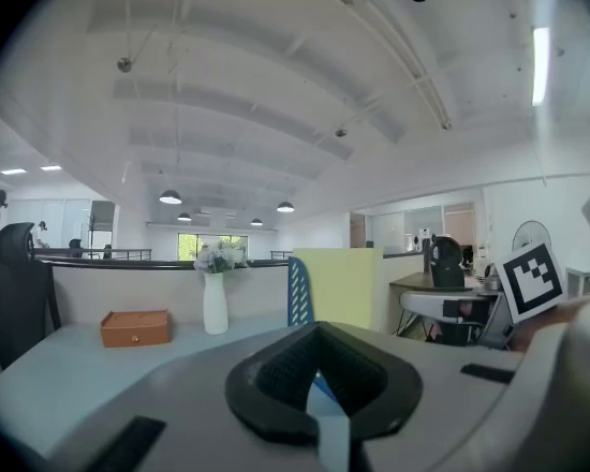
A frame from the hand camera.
distance from camera to point 261,250 in cm? Round it. Write numbers in words.
Seven hundred five centimetres.
Range to the folder near 339,284 in cm? Round it. Write numbers in words.
Twenty-nine centimetres.
Give the depth of point 413,101 relative to the camera. I need it in cm. Round it. Write numbers in words.
One hundred eighty-eight centimetres.
Checking: how far is point 220,264 from my camera right now in cm? Round it. Write numbers in words.
Fifty-five centimetres.
Tell me the distance from the viewpoint to point 282,132. I need it in cm. Round it. Write numbers in words.
Three hundred nineteen centimetres.
Okay, point 335,191 versus point 232,143: which one's closer to the camera?
Point 232,143.
